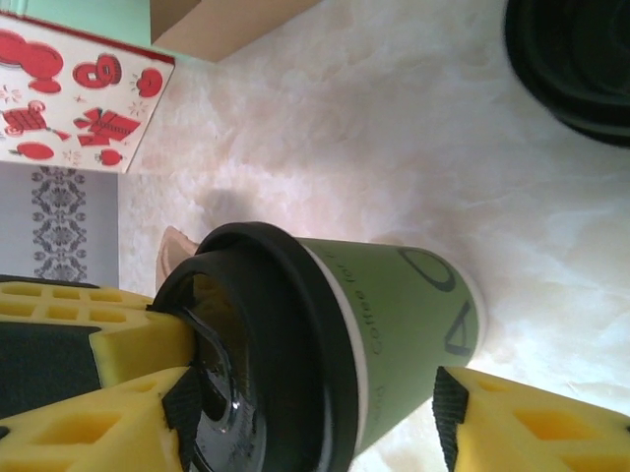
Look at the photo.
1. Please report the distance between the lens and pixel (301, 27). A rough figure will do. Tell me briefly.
Estimated at 26cm.
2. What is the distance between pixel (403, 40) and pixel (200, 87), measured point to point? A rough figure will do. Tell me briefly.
Straight line: 24cm.
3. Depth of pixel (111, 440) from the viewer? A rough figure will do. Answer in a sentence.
It's 6cm away.
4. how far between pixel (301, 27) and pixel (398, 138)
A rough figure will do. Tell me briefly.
Best guess: 12cm.
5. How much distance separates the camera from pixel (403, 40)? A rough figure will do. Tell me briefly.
20cm or so.
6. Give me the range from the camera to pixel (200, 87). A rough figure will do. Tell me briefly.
Around 37cm.
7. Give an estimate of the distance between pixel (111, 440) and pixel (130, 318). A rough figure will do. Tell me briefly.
7cm
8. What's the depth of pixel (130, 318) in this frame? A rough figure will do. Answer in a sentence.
That's 12cm.
